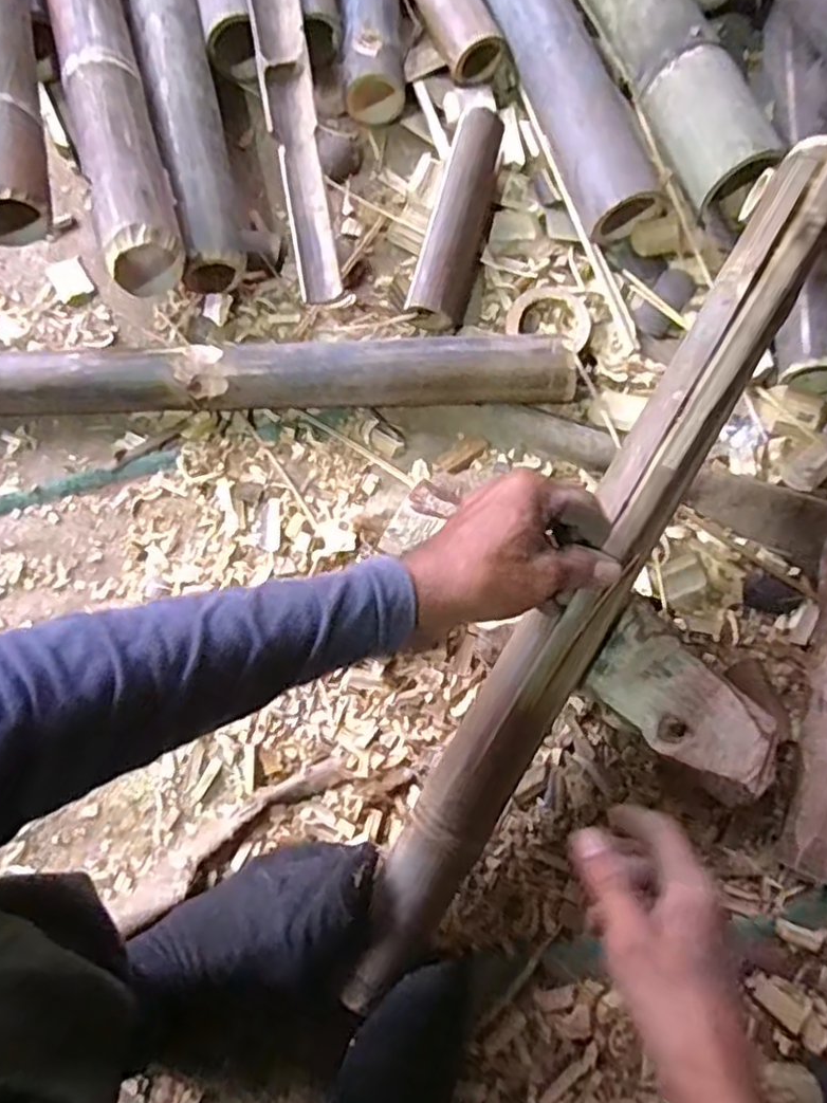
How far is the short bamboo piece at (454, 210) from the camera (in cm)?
64.4
